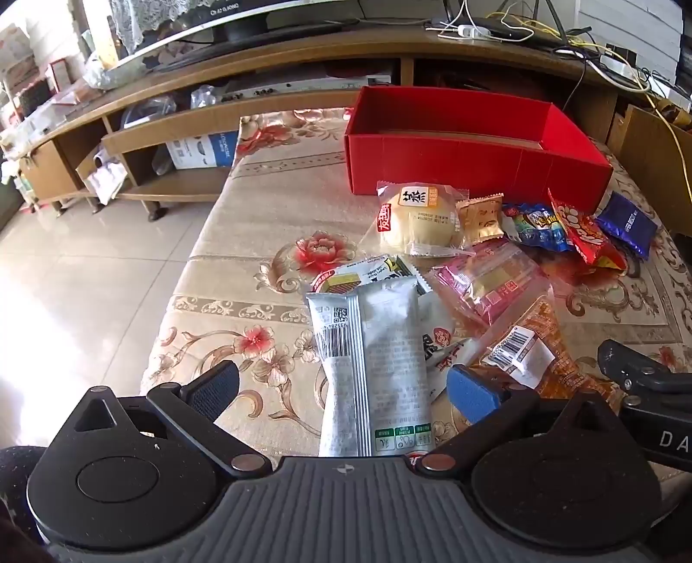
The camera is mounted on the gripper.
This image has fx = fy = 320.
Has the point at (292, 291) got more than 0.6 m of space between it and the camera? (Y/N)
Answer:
N
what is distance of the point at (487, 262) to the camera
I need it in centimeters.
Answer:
22.5 cm
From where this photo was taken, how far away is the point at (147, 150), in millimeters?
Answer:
673 mm
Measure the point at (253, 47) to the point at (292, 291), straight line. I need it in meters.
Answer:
0.546 m
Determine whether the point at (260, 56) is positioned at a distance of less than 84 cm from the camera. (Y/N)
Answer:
Y
